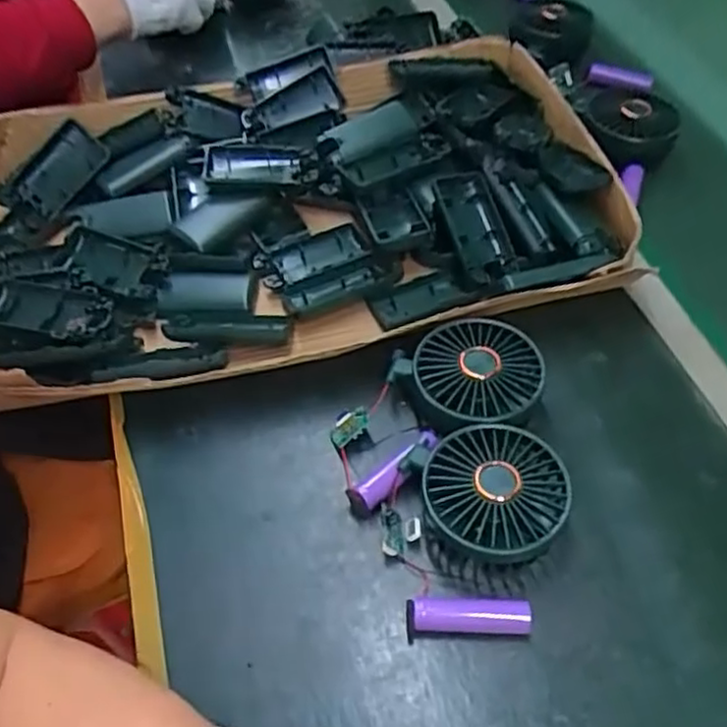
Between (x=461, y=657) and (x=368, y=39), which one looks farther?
(x=368, y=39)

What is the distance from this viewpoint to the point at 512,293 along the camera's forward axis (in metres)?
0.498

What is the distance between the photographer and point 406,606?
39.9 cm

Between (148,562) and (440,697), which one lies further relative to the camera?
(148,562)

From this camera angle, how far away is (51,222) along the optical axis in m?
0.601

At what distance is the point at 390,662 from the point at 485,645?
0.057m

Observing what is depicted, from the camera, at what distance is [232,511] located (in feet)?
1.457

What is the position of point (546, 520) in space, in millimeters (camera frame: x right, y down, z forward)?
(107, 92, 400)

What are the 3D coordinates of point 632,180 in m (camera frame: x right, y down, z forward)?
(0.247, -0.168, 0.650)

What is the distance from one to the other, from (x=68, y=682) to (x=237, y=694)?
0.092 meters

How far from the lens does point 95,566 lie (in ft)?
1.928

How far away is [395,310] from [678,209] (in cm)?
35.8

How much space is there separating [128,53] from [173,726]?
0.751 meters

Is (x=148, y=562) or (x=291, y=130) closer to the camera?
(x=148, y=562)

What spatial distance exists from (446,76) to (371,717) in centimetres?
58.0

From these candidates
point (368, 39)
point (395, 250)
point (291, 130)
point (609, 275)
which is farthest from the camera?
point (368, 39)

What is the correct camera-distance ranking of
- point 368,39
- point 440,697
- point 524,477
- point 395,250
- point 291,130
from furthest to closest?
point 368,39 > point 291,130 > point 395,250 > point 524,477 > point 440,697

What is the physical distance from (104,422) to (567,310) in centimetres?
40.1

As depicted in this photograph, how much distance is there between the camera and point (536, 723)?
360 mm

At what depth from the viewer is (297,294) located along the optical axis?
0.556m

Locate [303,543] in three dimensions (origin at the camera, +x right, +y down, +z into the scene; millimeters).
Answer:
(-37, 112, 423)

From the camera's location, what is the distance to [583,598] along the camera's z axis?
0.404 m

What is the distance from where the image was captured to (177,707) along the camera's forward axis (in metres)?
0.330
